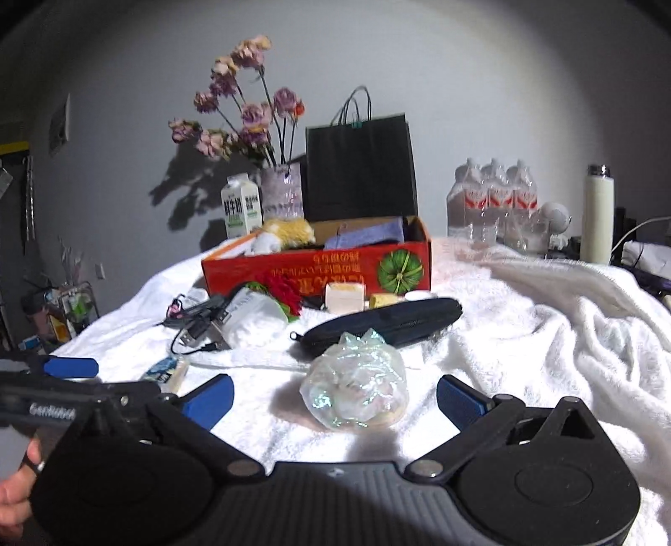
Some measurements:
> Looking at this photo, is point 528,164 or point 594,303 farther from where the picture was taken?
My answer is point 528,164.
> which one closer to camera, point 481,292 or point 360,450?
Point 360,450, by the look of it.
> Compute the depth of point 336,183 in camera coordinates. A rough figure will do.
I'd say 67 cm.
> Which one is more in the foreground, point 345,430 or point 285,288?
Going with point 345,430.
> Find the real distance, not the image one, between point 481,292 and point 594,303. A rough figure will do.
Estimated: 15 cm.
